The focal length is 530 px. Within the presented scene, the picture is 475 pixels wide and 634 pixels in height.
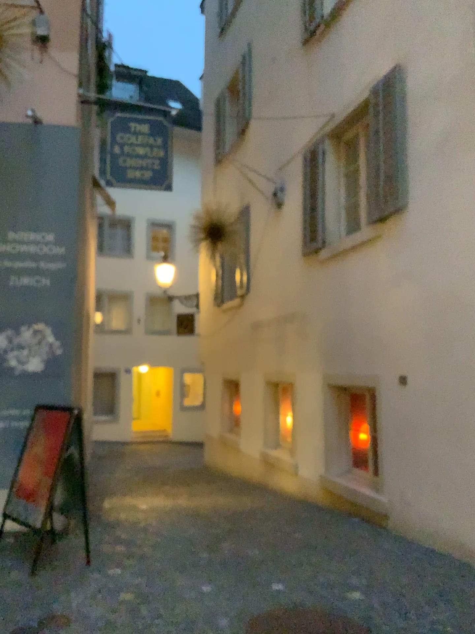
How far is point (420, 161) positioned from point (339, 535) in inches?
134

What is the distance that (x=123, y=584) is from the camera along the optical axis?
3506 millimetres

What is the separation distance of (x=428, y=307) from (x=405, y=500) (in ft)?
5.63

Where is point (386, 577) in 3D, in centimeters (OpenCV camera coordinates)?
(104, 185, 371)

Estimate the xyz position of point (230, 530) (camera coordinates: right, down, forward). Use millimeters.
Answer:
(-59, 2005, 4875)

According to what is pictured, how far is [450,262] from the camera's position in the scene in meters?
4.21

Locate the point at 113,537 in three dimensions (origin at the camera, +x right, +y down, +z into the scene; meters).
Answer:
(-1.03, 1.90, 4.47)

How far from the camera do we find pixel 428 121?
460cm

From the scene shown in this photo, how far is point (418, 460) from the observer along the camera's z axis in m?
4.55

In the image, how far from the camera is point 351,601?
11.0 ft

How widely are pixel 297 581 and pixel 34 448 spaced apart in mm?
2109

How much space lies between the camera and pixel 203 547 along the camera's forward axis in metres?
4.36

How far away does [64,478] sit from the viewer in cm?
407

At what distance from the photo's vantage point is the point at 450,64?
14.0 ft

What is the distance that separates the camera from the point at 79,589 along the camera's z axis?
3.38 metres
